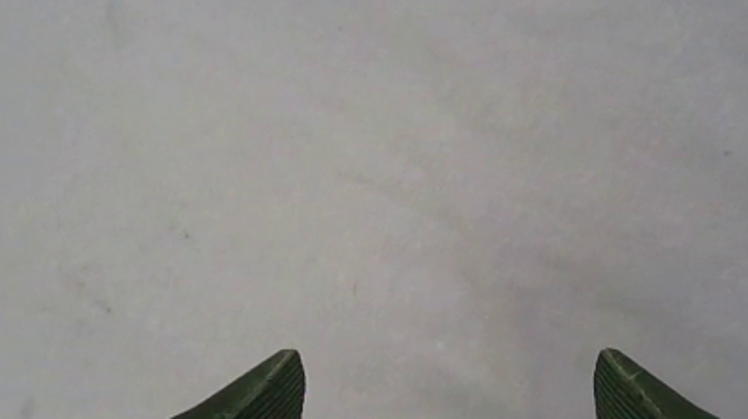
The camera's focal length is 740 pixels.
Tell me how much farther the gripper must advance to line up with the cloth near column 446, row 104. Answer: 0.116 metres
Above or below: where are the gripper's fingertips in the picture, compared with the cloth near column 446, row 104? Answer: Below
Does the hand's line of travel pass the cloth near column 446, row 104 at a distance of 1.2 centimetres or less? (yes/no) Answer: No
